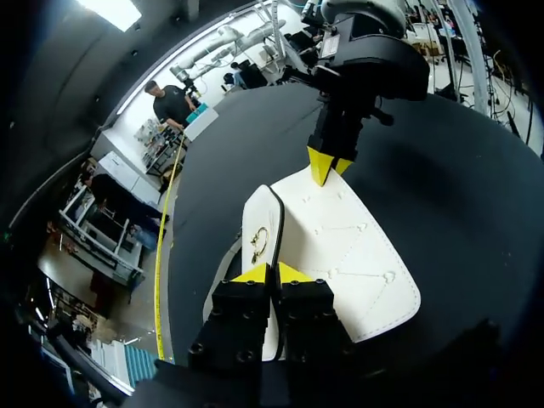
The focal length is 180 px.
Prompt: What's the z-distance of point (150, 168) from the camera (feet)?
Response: Around 15.1 feet.

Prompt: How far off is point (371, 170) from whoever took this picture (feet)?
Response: 0.7 feet from the camera.

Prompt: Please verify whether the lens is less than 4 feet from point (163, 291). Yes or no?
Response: no

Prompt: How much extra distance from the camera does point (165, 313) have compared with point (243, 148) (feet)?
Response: It's 3.4 feet deeper.

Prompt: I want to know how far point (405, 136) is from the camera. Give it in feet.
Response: It's about 0.7 feet away.

